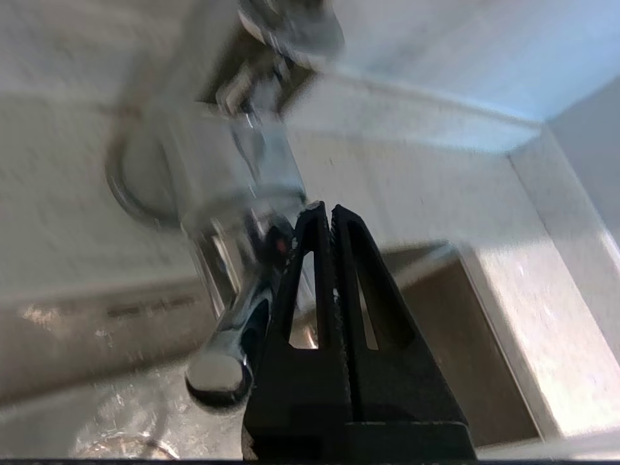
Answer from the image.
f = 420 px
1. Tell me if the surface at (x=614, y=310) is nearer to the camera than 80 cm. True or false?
True
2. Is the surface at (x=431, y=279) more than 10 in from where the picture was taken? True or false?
True
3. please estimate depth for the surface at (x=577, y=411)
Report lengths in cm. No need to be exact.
34 cm
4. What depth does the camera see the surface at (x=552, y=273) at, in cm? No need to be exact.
43 cm
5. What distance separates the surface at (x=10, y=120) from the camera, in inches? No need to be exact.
7 in
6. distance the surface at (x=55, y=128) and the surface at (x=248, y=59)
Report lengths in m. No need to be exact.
0.12 m
